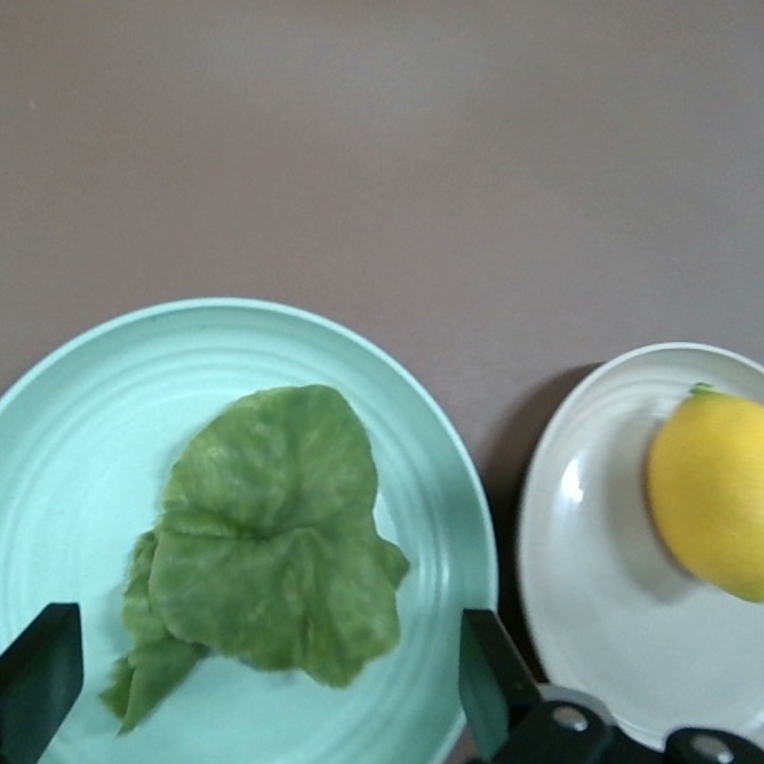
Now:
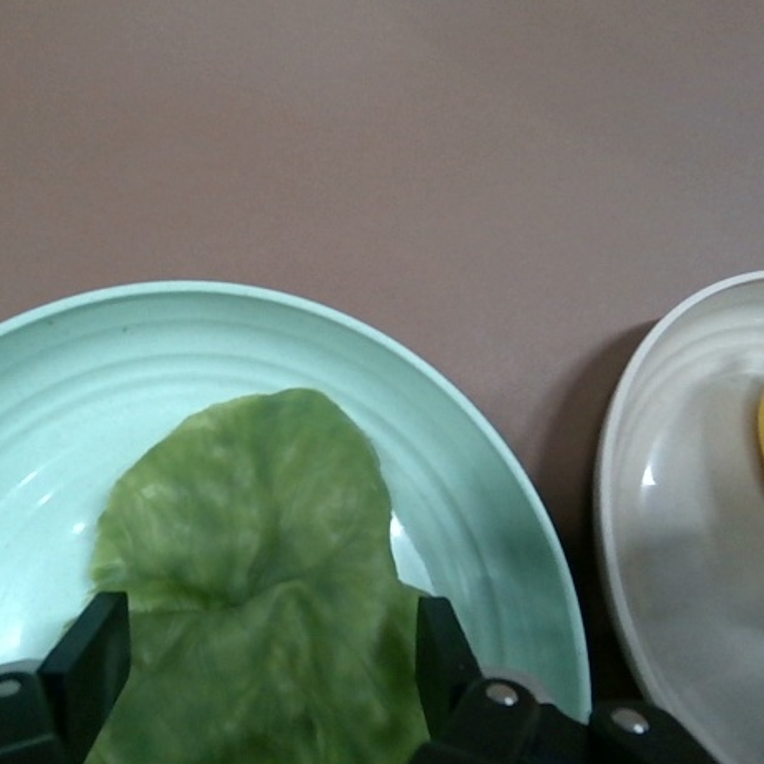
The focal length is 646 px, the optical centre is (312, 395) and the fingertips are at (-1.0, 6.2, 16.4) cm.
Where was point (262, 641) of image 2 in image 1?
[282, 565]
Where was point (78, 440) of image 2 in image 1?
[158, 404]
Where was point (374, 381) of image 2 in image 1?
[377, 388]
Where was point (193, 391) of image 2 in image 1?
[244, 376]
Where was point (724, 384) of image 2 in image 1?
[635, 421]
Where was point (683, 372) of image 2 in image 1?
[606, 408]
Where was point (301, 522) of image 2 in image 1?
[317, 487]
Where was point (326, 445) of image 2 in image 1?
[339, 434]
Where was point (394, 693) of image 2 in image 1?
[369, 607]
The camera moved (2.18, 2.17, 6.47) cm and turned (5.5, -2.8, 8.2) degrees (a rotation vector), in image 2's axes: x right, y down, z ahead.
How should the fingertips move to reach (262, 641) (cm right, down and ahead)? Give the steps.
In image 1: (282, 565)
Lens distortion: small
With the camera's turn undone = (282, 565) rotated by (-5.5, 2.8, -8.2) degrees = (343, 633)
Shift in x = 343 - 262 = 81 px
Pixels from centre = 343 - 312 = 31 px
Depth = (focal length * move right - pixels from centre * move ahead) / shift = (646 * 2.18 - 31 * 6.47) / 81 = (1408.28 - 200.57) / 81 = 1207.71 / 81 = 14.9 cm
Right of the camera = (x - centre x) * depth / focal length = (262 - 312) * 14.9 / 646 = -1.2 cm
Down from the camera = (y - centre y) * depth / focal length = (641 - 395) * 14.9 / 646 = 5.7 cm
From the fingertips = (right, down, depth) - fingertips = (-1.2, 5.7, 14.9) - (-1.0, 6.2, 16.4) = (-0.2, -0.5, -1.5) cm
Between the fingers? yes
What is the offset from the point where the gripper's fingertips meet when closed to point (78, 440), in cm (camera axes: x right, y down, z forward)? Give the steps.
In image 1: (158, 404)
Lens distortion: small
With the camera's turn undone = (158, 404) rotated by (-5.5, 2.8, -8.2) degrees = (197, 485)
Shift in x = 197 - 78 = 119 px
Pixels from centre = 197 - 312 = -115 px
Depth = (focal length * move right - pixels from centre * move ahead) / shift = (646 * 2.18 - (-115) * 6.47) / 119 = (1408.28 - (-744.05)) / 119 = 2152.33 / 119 = 18.1 cm
Right of the camera = (x - centre x) * depth / focal length = (78 - 312) * 18.1 / 646 = -6.6 cm
Down from the camera = (y - centre y) * depth / focal length = (440 - 395) * 18.1 / 646 = 1.3 cm
From the fingertips = (right, down, depth) - fingertips = (-6.6, 1.3, 18.1) - (-1.0, 6.2, 16.4) = (-5.6, -4.9, 1.7) cm
Between the fingers? no
